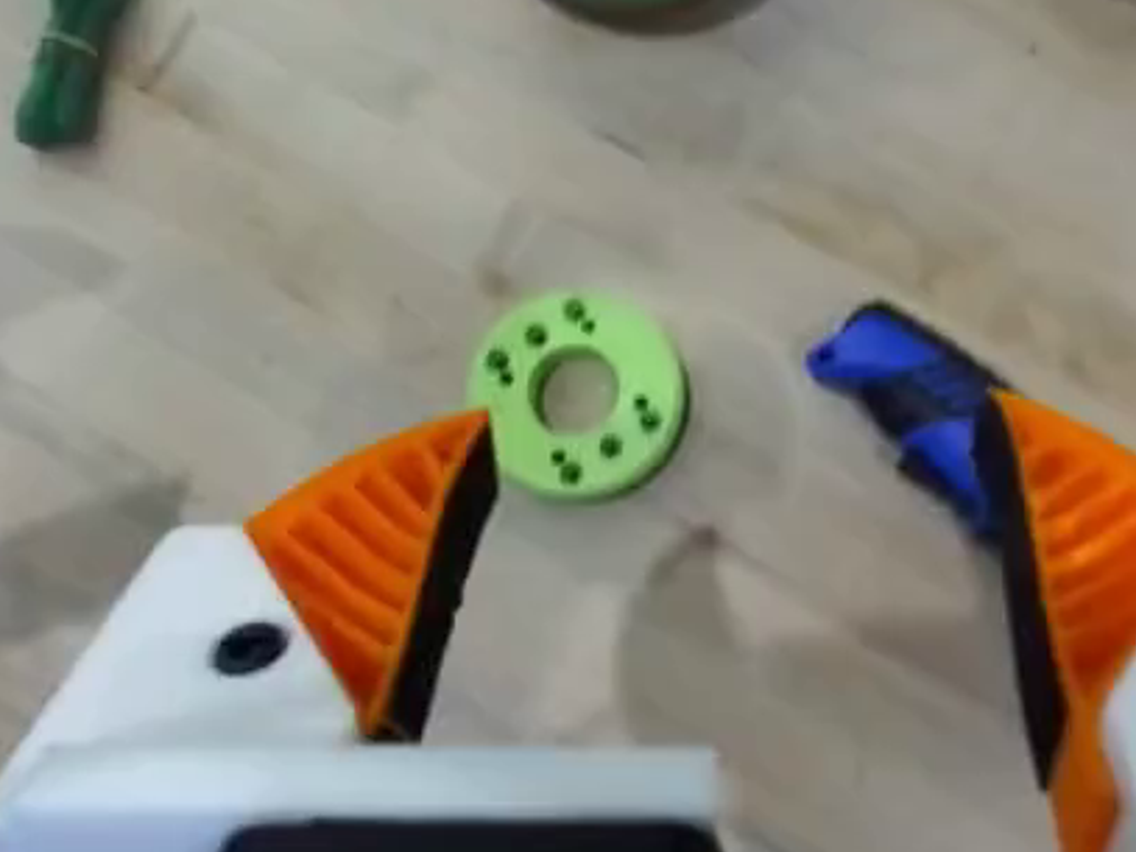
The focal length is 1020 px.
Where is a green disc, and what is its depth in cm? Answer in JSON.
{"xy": [593, 462], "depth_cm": 41.3}
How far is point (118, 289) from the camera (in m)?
0.461
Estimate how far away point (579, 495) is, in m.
0.413
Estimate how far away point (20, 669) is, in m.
0.425
